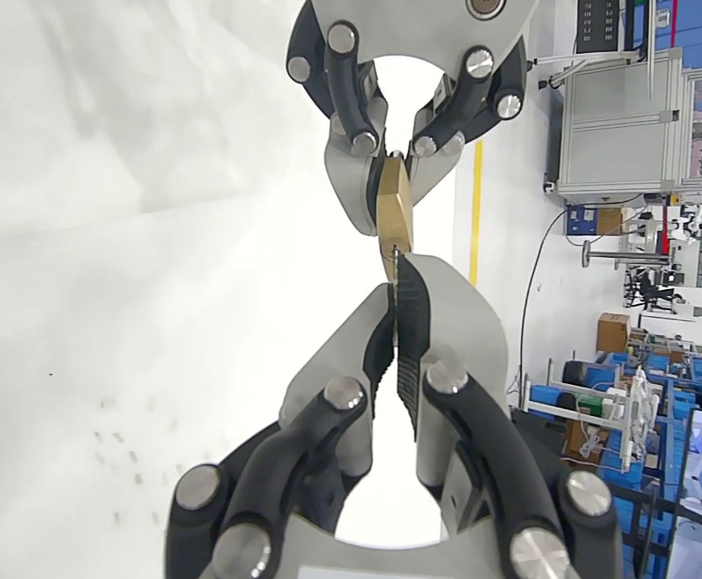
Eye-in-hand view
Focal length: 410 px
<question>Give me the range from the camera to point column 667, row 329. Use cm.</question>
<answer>About 581.6 centimeters from the camera.</answer>
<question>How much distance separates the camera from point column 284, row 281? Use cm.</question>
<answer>Roughly 30.2 centimeters.</answer>
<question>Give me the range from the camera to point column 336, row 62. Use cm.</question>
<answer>It's roughly 13.3 centimeters from the lens.</answer>
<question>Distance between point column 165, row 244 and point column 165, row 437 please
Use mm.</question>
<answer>Around 116 millimeters.</answer>
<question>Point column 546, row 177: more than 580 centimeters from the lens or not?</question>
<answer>no</answer>
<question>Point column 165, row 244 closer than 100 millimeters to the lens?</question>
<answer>no</answer>
